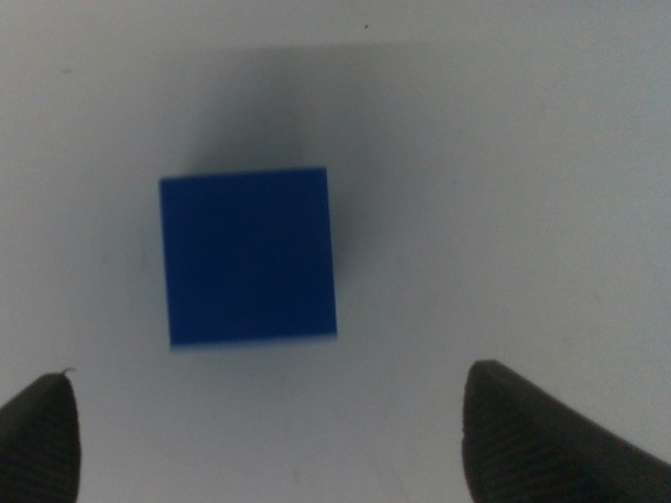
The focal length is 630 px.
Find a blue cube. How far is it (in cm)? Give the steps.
Location: (245, 218)
Edge pixels: (242, 173), (253, 340)
Span in pixels = √((253 − 242)² + (340 − 173)²) = 167 px
True span ≈ 5.1 cm
Depth = focal length × true span / span in pixels = 630 × 5.1 / 167 = 19.2 cm
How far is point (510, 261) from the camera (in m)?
0.238
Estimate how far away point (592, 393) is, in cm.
24.1
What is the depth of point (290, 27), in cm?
23.2
